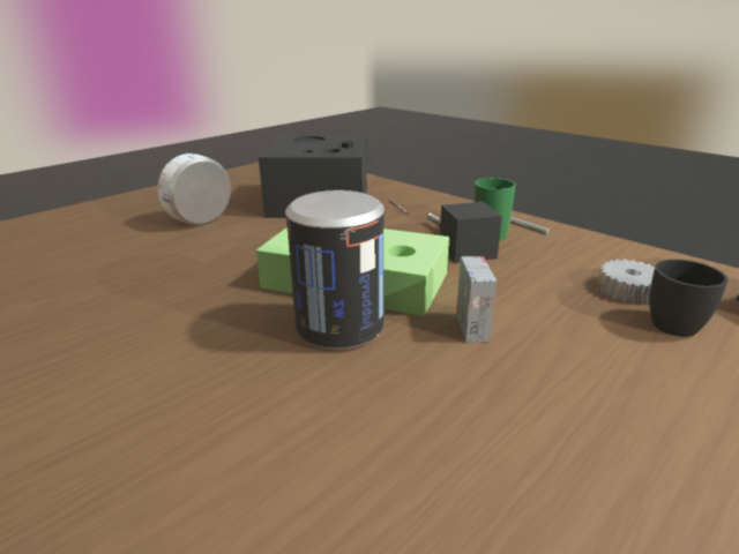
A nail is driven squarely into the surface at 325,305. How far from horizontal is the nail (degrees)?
0°

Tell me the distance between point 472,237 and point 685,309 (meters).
0.206 m

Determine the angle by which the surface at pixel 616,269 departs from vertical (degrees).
90°

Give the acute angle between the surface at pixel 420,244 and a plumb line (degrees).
89°

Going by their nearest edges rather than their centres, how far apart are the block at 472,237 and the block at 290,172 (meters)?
0.127 m

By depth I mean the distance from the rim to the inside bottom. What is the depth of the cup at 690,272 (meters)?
0.048 m

